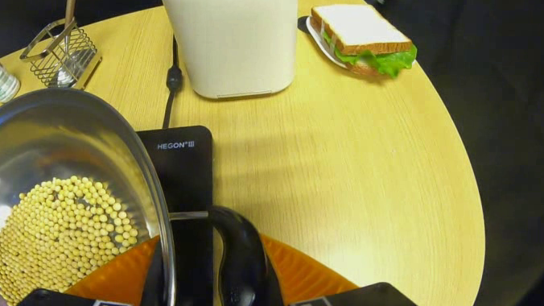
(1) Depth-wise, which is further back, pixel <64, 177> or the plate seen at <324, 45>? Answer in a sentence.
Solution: In terms of distance to the camera, between pixel <64, 177> and the plate seen at <324, 45> the larger belongs to the plate seen at <324, 45>.
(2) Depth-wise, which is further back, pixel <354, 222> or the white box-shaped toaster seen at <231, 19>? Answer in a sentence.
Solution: In terms of distance to the camera, between pixel <354, 222> and the white box-shaped toaster seen at <231, 19> the larger belongs to pixel <354, 222>.
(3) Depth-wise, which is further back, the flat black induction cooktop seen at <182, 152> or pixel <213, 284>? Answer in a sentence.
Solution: In terms of distance to the camera, between the flat black induction cooktop seen at <182, 152> and pixel <213, 284> the larger belongs to the flat black induction cooktop seen at <182, 152>.
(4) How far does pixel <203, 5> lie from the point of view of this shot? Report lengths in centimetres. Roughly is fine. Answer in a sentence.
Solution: The estimated depth of pixel <203, 5> from the camera is 17 centimetres.
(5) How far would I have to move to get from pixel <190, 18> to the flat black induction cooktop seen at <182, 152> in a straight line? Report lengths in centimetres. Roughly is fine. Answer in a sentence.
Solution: A string stretched from pixel <190, 18> to the flat black induction cooktop seen at <182, 152> would measure 13 centimetres.
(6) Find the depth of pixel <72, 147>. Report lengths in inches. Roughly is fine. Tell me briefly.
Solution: Along the camera's viewing axis, pixel <72, 147> is 7 inches out.
